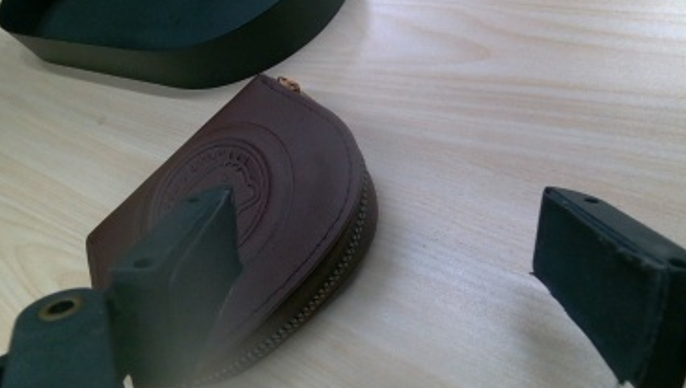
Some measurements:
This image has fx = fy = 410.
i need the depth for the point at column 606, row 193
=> 13.2 cm
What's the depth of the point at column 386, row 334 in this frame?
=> 13.3 cm
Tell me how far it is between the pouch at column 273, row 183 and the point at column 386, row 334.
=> 6.2 cm
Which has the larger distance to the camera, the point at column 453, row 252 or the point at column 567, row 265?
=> The point at column 453, row 252
